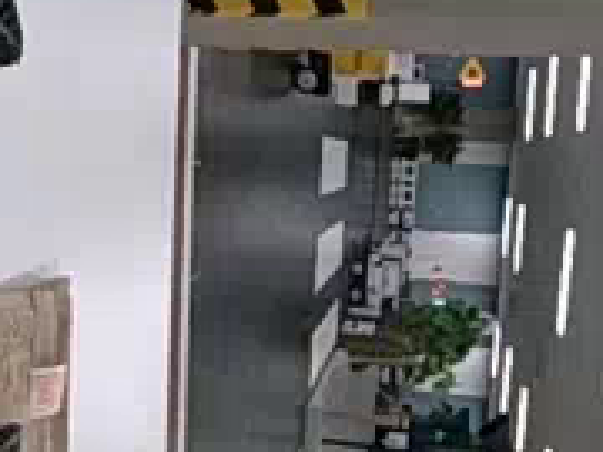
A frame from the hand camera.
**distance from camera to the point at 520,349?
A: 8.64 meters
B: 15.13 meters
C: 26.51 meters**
A: 8.64 meters

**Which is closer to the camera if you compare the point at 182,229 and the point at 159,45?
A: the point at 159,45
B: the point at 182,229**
A: the point at 159,45

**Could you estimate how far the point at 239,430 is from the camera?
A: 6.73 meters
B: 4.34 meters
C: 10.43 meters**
B: 4.34 meters

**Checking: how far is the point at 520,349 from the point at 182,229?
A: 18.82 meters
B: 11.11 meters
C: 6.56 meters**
C: 6.56 meters

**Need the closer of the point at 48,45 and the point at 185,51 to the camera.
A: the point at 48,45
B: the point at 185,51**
A: the point at 48,45

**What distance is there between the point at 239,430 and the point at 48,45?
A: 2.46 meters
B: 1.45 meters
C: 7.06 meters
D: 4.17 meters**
D: 4.17 meters

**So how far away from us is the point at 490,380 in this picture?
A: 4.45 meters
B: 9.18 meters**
B: 9.18 meters

